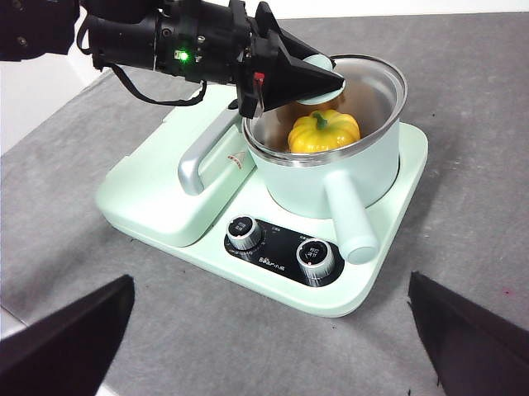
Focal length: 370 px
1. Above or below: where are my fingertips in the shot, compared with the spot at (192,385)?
Above.
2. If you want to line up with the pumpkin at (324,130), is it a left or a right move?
Right.
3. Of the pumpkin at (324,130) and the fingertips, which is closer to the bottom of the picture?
The fingertips.
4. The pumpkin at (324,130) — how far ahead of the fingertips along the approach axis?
About 0.290 metres.
